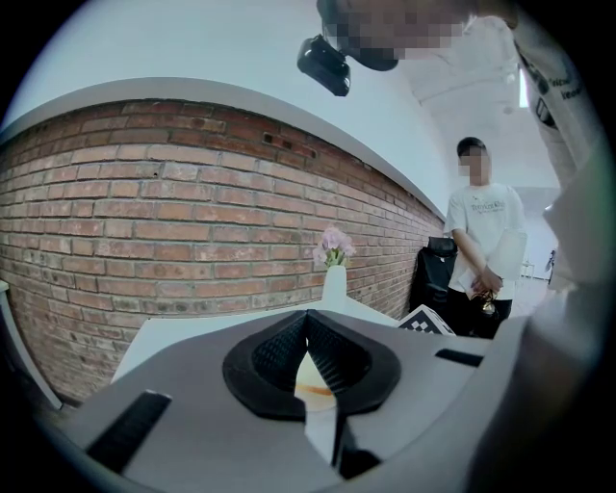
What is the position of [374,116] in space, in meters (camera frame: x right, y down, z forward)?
(0.329, -0.625, 0.533)

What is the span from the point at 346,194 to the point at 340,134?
0.27 m

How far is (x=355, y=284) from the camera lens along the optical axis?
2.432 feet

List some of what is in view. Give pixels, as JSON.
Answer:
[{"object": "bread", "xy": [314, 383]}, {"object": "person", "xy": [485, 250]}]

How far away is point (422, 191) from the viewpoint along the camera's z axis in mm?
881

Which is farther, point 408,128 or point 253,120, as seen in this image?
point 408,128

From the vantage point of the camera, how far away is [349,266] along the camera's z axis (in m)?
0.70

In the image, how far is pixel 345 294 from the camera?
1.413 ft

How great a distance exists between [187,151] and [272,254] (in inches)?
16.99

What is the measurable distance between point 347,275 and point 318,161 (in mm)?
547

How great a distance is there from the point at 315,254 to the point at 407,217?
101.7cm

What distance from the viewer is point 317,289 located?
608 mm

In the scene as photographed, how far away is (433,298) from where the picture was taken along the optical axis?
102.8 centimetres

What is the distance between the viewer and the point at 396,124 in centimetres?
65.6

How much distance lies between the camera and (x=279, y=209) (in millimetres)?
492

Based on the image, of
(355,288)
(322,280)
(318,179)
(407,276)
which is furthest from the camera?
(407,276)

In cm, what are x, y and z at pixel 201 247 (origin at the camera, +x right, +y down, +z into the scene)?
(-31.1, 1.2, 37.3)

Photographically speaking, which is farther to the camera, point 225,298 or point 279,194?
point 279,194
